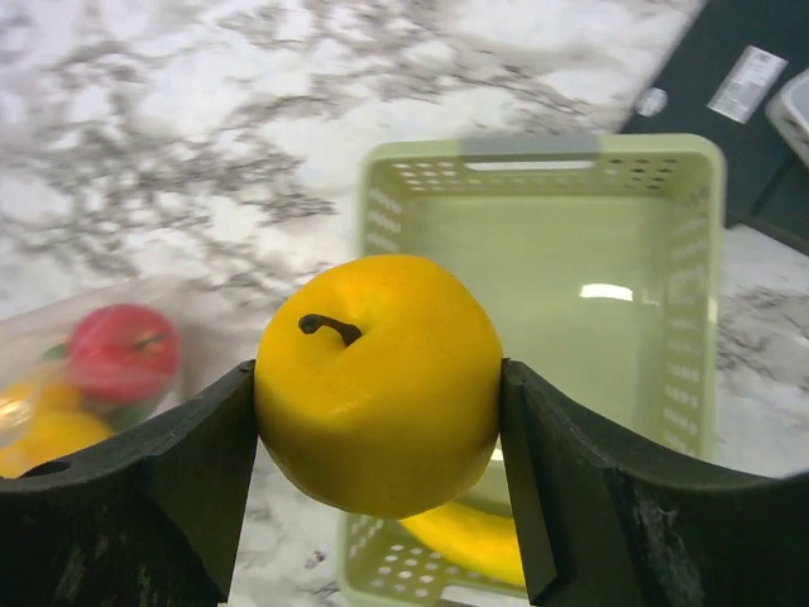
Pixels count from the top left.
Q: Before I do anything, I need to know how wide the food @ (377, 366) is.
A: 0.062 m
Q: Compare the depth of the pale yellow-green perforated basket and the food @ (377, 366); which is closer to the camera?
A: the food
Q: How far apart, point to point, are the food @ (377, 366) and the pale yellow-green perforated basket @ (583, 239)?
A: 0.283 m
